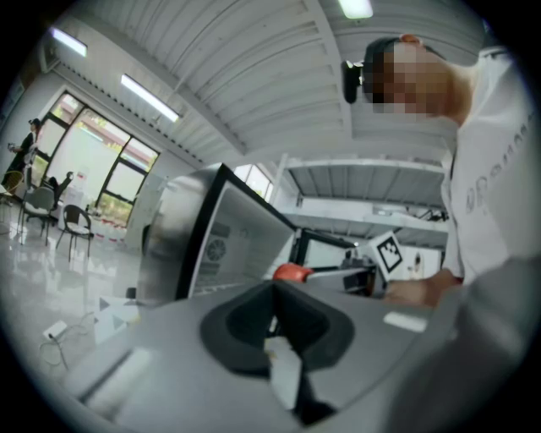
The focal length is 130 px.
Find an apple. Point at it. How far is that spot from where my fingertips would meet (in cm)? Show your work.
Where the fingertips would meet: pixel (280, 274), depth ≈ 11.0 cm
Apple: pixel (292, 273), depth ≈ 17.8 cm
Forward = object depth − fingertip depth = 17.8 − 11.0 = 6.8 cm
Right of the fingertips ≈ 2.3 cm
Down from the fingertips ≈ 3.1 cm
Total distance = √(forward² + right² + down²) = √(6.8² + 2.3² + 3.1²) = 7.8 cm
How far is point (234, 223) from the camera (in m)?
0.499
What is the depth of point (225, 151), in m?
2.698
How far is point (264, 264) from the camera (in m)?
0.515
